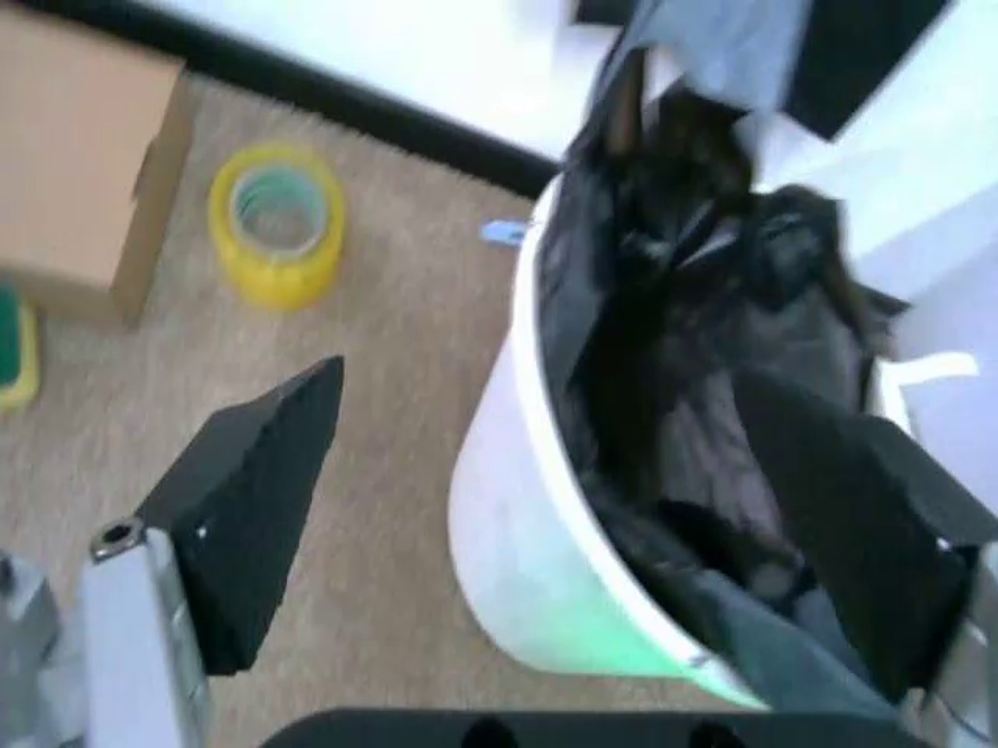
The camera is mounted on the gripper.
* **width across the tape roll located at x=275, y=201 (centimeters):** 11.8
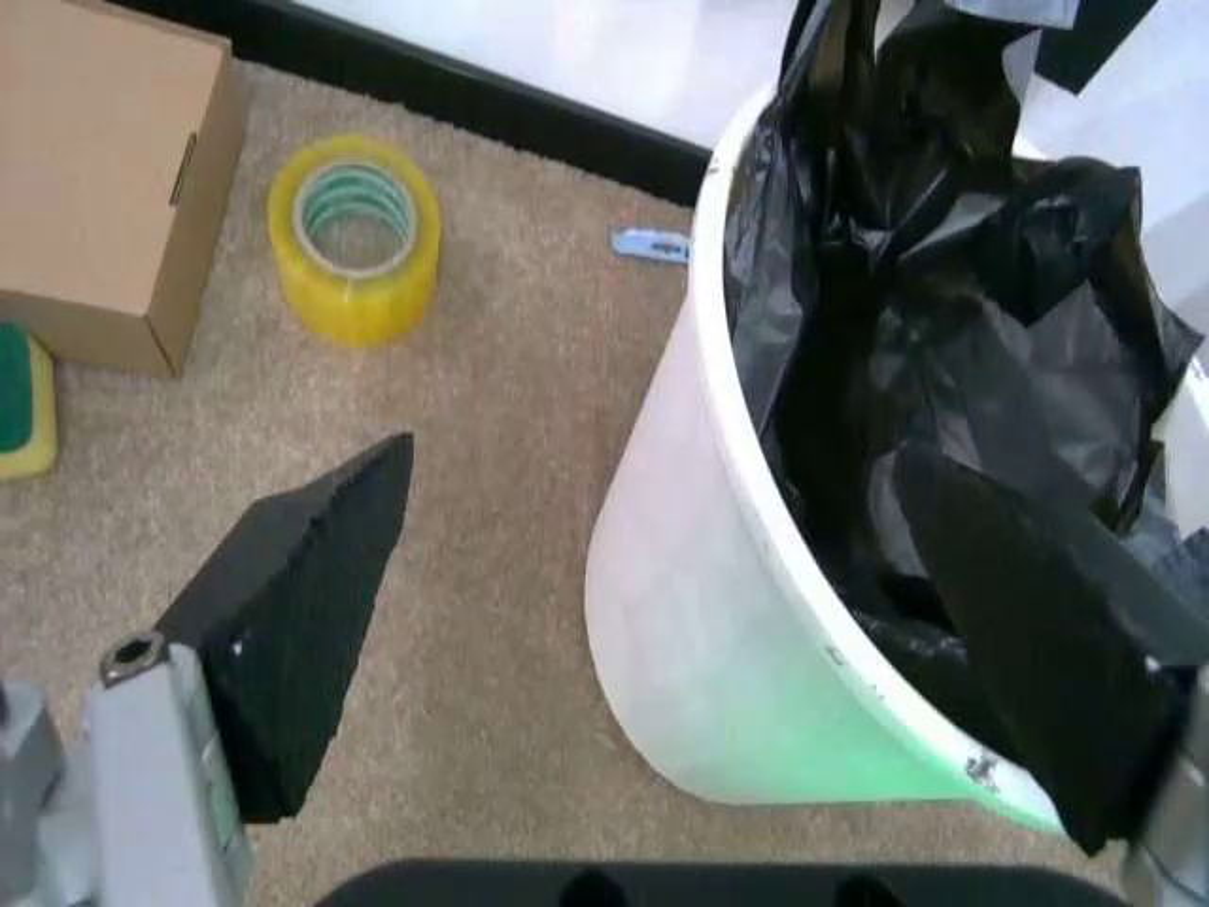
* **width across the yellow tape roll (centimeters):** 11.8
